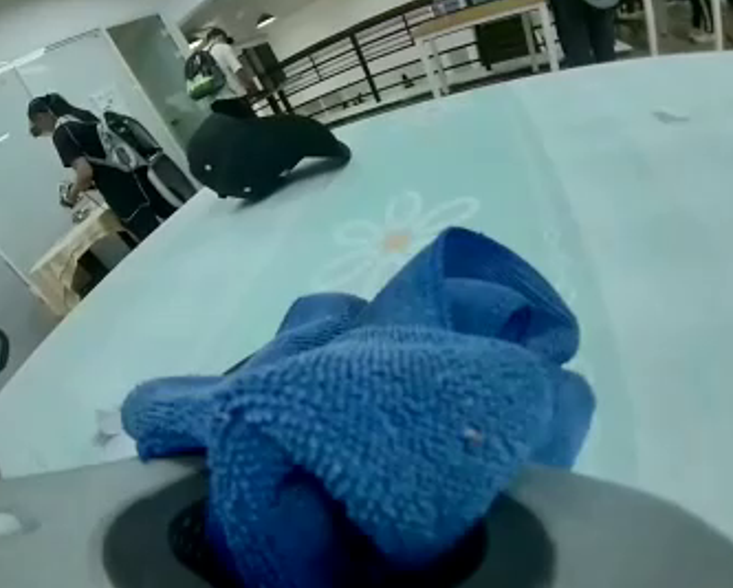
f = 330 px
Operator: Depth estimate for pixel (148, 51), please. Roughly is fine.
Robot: 110in
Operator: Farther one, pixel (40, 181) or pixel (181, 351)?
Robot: pixel (40, 181)
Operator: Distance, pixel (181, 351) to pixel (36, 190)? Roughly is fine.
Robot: 128in
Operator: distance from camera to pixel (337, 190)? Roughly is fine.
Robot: 16in
